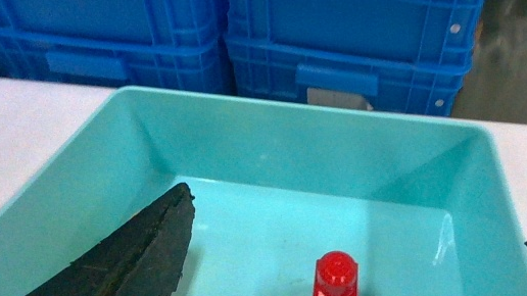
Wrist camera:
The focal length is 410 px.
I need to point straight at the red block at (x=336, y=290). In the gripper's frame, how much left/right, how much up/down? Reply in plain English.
To center the red block at (x=336, y=290) on the tool axis, the gripper moves 0.1 in left and 6.8 in down.
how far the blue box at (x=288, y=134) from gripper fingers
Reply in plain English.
The gap between the jaw tips and the blue box at (x=288, y=134) is about 10.3 in.
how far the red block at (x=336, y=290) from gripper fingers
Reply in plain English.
The gap between the jaw tips and the red block at (x=336, y=290) is about 7.8 in.
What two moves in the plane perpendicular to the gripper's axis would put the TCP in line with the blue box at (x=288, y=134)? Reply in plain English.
To line the gripper up with the blue box at (x=288, y=134) in its own frame, it should move 1.8 in left and 5.1 in down.
